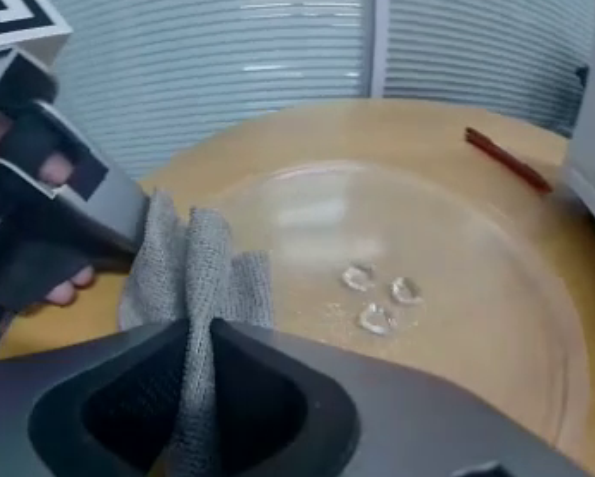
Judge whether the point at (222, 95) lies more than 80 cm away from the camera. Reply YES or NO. NO
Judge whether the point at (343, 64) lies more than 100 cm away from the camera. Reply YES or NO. NO
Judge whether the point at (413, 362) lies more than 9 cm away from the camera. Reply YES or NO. YES
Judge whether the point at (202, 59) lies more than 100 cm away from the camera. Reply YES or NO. NO
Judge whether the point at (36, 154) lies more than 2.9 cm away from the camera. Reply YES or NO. YES
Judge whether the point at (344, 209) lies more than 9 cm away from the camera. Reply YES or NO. YES
